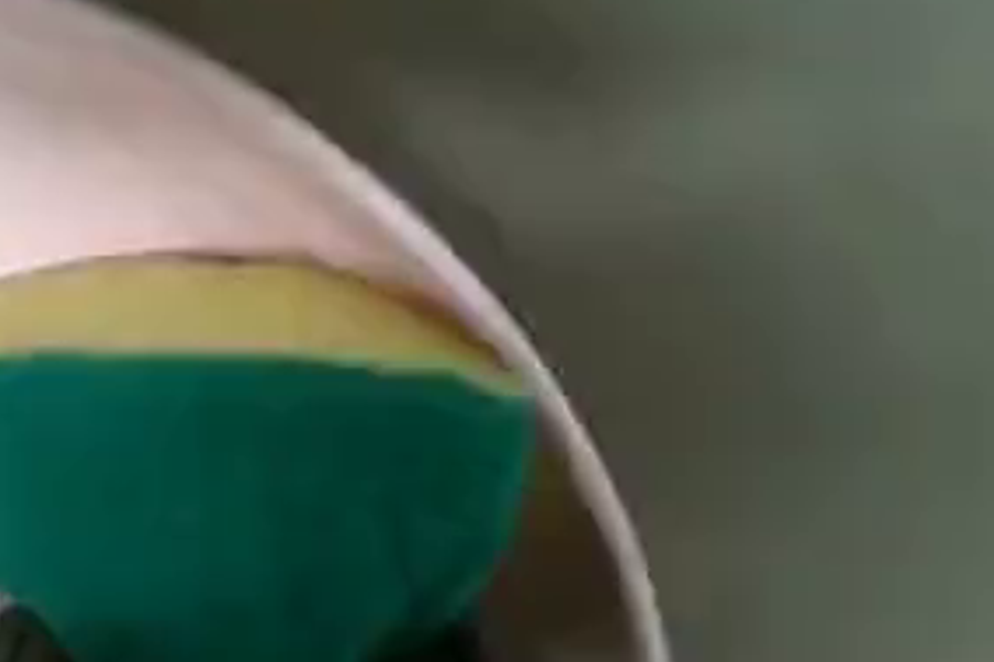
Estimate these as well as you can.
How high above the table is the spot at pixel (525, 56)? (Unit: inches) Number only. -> 0.0
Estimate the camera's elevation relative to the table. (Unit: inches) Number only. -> 5.9
